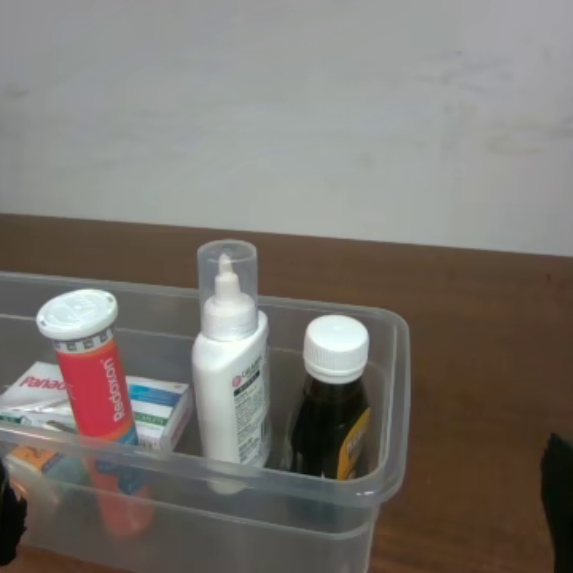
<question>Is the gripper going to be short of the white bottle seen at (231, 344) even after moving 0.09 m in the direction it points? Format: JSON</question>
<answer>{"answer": true}</answer>
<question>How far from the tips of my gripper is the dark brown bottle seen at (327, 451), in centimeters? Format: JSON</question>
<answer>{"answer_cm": 17.0}</answer>
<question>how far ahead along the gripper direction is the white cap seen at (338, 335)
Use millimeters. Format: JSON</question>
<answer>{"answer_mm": 140}</answer>
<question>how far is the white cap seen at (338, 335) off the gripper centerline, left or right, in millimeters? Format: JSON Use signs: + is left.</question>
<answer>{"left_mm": -39}</answer>
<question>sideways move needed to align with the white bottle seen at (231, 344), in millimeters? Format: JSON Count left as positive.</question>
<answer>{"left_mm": 12}</answer>
